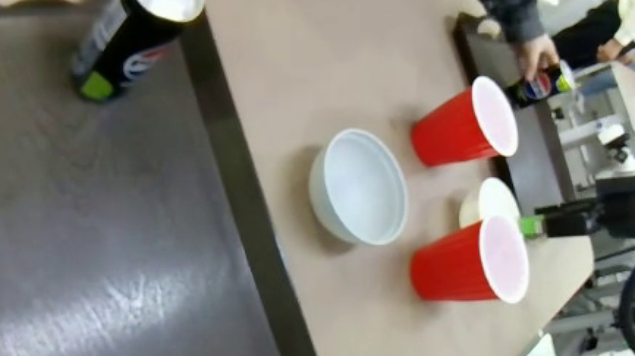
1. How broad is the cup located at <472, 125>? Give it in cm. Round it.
8
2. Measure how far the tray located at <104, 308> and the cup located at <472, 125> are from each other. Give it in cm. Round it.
42
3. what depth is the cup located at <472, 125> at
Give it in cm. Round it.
57
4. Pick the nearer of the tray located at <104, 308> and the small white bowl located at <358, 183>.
tray
